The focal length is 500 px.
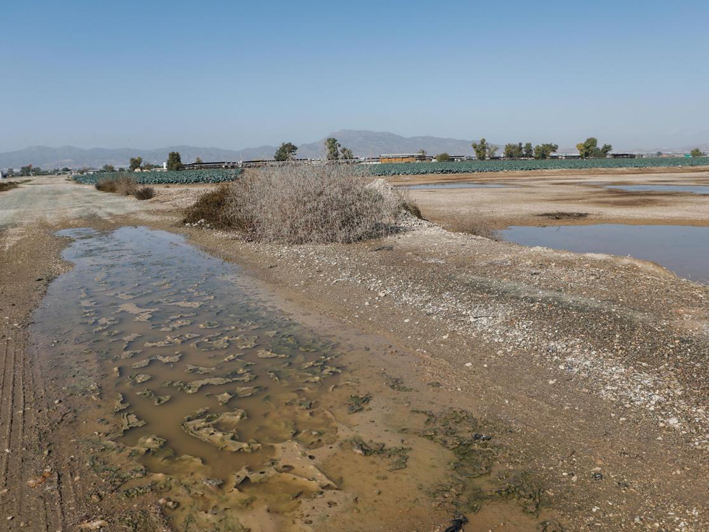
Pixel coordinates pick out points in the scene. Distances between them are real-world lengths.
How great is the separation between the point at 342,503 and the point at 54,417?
3068mm

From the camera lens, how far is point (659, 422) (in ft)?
14.9

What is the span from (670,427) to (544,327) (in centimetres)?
237

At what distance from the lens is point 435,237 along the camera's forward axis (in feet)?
46.6

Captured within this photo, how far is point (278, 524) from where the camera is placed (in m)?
3.45

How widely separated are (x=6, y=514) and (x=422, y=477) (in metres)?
3.00

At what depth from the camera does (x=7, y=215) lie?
25.8 m

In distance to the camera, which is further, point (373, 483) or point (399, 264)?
point (399, 264)

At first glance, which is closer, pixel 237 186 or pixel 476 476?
pixel 476 476

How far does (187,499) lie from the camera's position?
3694 mm

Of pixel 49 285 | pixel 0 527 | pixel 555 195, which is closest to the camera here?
pixel 0 527

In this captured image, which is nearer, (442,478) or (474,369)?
(442,478)

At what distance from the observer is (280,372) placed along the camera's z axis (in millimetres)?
5923

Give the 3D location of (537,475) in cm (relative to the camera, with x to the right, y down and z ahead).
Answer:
(142, 163, 390)

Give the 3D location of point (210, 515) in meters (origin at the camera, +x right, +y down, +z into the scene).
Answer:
(-1.02, 1.76, 3.53)

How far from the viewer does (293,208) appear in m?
14.6

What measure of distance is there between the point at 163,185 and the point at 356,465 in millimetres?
53717

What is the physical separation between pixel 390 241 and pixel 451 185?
3496 cm

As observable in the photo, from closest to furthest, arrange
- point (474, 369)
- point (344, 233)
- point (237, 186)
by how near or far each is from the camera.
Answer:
point (474, 369) < point (344, 233) < point (237, 186)

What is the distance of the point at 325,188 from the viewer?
1462 centimetres

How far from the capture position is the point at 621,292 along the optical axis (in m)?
7.96

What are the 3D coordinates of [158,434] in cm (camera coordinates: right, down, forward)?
(-181, 155, 460)

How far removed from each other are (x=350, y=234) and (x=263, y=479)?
1060 cm
